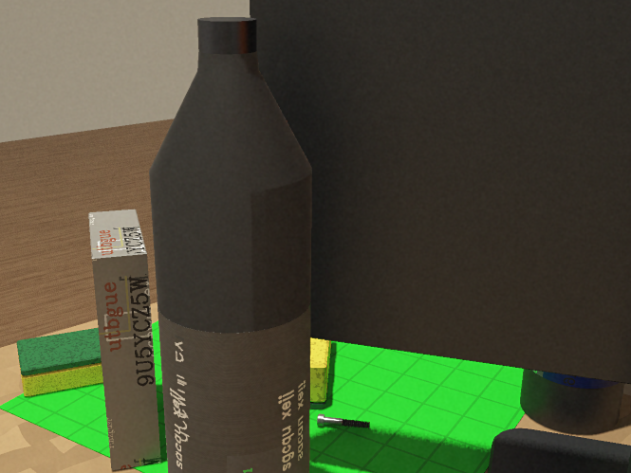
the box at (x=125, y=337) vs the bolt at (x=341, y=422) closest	The box
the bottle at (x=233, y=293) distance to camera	16.1 inches
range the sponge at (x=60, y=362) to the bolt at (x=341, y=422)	9.3 inches
